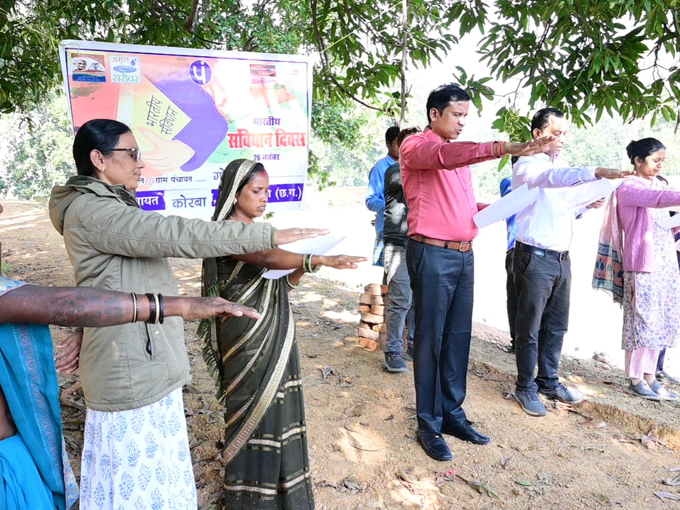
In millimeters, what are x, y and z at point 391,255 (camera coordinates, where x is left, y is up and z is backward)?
(-425, -2, -4911)

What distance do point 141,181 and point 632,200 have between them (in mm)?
3301

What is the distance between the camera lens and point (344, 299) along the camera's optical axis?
7518mm

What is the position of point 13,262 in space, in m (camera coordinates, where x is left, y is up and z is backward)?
(5.29, -0.11, -9.46)

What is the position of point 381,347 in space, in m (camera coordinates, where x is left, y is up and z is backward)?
(-0.37, -0.83, -5.27)

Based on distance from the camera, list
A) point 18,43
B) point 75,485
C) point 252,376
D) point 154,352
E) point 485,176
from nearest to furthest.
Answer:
1. point 75,485
2. point 154,352
3. point 252,376
4. point 18,43
5. point 485,176

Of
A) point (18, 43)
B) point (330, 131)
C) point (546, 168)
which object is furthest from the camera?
point (330, 131)

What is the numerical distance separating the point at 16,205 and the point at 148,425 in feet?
58.5

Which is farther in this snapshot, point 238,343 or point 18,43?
point 18,43

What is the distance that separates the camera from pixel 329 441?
361cm

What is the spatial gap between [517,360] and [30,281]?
20.9 ft

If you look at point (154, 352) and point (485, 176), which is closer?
point (154, 352)

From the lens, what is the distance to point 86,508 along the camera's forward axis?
2.19 metres

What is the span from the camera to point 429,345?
11.1 feet

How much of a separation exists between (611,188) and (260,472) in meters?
2.49

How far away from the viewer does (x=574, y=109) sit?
3.42m

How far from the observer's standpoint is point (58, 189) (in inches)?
78.7

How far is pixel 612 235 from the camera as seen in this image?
14.5 feet

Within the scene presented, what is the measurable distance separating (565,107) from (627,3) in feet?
3.17

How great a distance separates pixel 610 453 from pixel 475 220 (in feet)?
5.58

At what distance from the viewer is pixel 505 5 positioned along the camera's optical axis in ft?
12.0

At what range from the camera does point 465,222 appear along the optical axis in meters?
3.31

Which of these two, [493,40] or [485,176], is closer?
[493,40]
